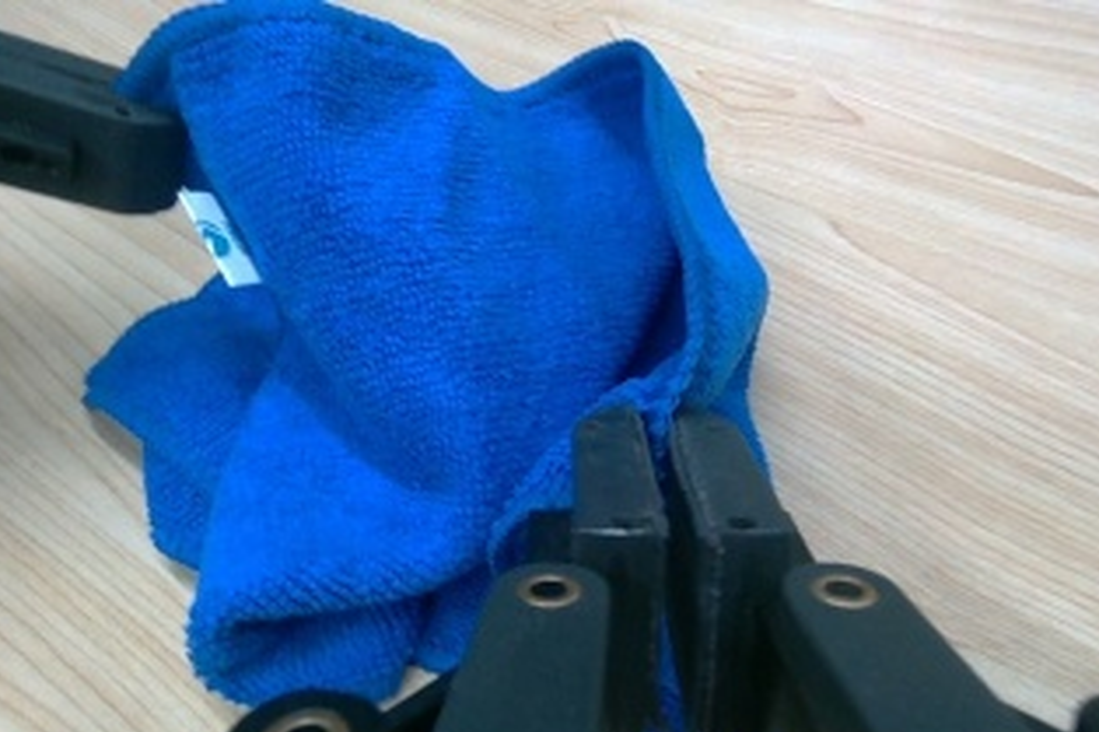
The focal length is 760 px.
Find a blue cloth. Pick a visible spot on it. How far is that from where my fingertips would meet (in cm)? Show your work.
Where the fingertips would meet: at (643, 464), depth ~ 11.2 cm
Blue cloth: at (516, 278), depth ~ 14.4 cm
Ahead = object depth - fingertip depth = 14.4 - 11.2 = 3.2 cm
Right of the fingertips ~ -2.1 cm
Down from the fingertips ~ -3.3 cm
Total distance = sqrt(ahead**2 + right**2 + down**2) = sqrt(3.2**2 + (-2.1)**2 + (-3.3)**2) = 5.1 cm
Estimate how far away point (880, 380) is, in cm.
18.0
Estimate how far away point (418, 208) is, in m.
0.147
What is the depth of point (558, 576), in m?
0.070
